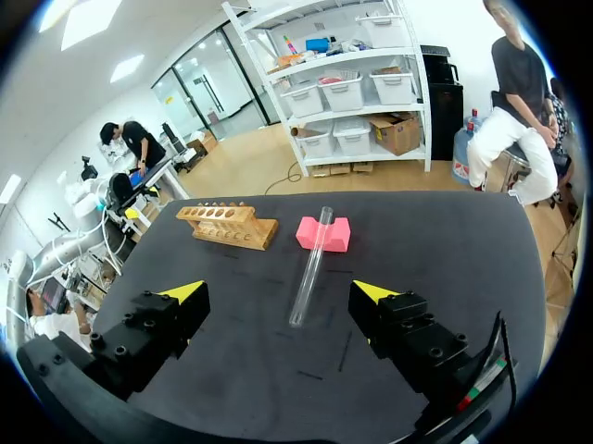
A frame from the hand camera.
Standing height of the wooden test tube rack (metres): 0.085
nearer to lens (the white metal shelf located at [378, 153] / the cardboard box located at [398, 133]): cardboard box
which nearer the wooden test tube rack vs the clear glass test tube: clear glass test tube
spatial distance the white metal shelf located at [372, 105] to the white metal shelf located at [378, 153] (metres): 0.418
